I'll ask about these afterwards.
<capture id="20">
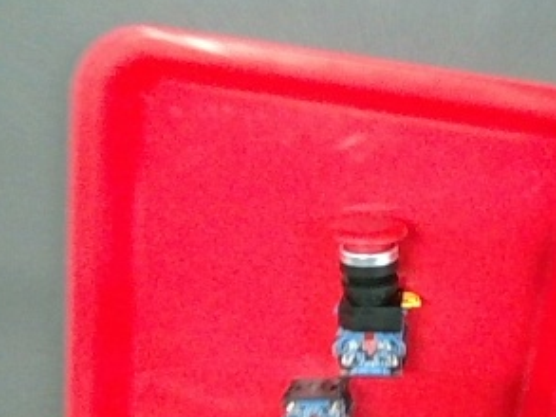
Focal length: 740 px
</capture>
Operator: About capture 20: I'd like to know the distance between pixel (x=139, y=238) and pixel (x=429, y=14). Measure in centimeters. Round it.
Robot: ~18 centimetres.
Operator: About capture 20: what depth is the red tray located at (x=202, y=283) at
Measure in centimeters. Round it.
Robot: ~39 centimetres.
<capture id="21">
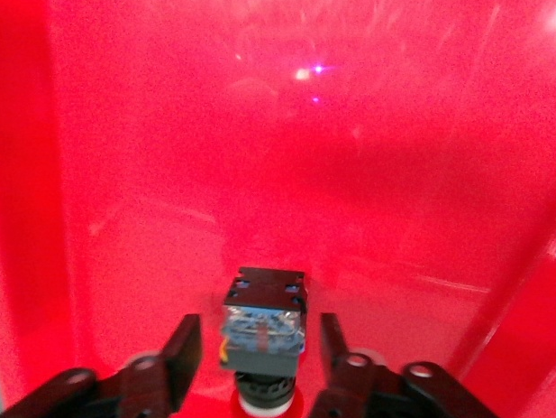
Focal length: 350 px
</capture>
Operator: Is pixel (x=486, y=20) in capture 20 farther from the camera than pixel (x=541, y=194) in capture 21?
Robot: Yes.
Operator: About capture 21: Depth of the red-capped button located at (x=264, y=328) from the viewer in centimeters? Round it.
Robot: ~14 centimetres.
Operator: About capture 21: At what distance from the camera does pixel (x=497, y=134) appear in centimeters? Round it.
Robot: ~13 centimetres.
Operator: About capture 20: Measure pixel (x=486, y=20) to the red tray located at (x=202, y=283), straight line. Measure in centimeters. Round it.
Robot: ~19 centimetres.
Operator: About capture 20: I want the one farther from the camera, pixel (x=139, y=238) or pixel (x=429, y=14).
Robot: Pixel (x=139, y=238).
